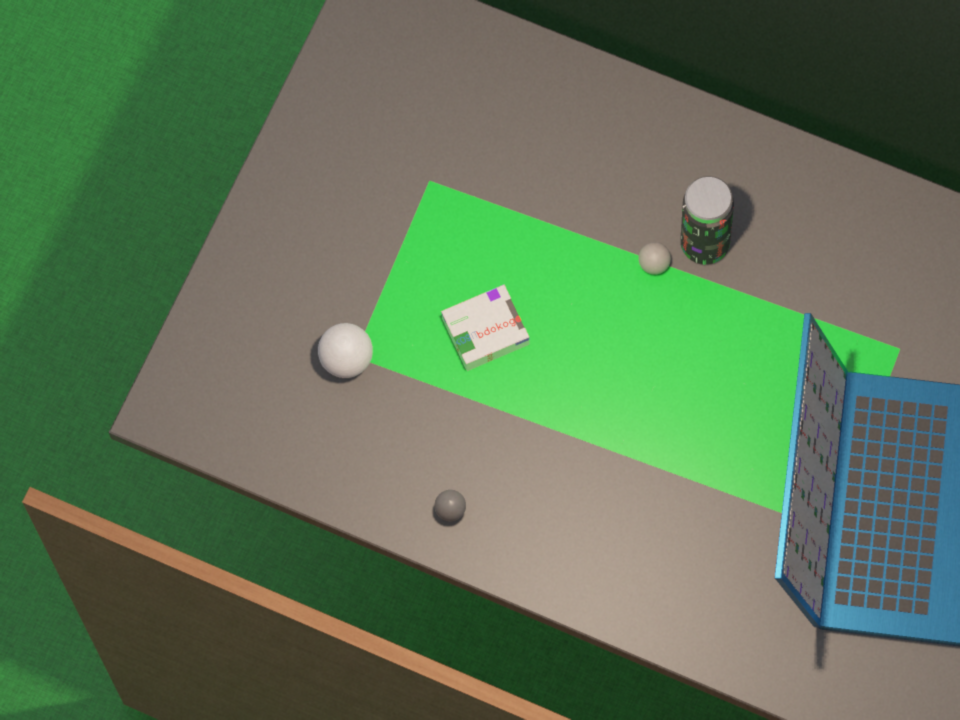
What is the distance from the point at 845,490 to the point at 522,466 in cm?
39.1

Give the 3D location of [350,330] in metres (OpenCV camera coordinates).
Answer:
(-0.157, -0.036, 4.500)

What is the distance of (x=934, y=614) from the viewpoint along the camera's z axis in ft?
14.486

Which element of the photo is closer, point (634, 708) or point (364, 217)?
point (364, 217)

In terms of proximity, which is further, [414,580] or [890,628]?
[414,580]

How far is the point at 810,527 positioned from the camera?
435.9 cm

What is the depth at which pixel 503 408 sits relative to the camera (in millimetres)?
4527

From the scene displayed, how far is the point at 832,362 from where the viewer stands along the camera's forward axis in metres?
4.443

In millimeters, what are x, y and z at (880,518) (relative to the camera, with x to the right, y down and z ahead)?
(481, 190, 4456)

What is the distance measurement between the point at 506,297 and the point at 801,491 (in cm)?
47.0

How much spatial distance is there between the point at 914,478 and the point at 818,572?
0.178 meters

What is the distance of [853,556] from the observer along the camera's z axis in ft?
14.571

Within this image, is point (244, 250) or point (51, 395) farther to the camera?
point (51, 395)

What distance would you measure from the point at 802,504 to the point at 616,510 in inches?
10.43

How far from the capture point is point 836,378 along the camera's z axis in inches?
175.70

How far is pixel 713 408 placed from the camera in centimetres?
451.9

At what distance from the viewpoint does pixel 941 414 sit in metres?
4.495
